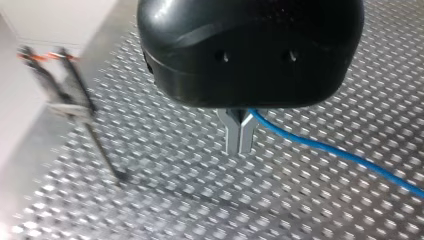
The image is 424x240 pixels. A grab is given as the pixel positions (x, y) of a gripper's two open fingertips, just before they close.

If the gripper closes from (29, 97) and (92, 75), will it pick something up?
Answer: Yes

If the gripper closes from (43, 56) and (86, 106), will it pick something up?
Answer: Yes

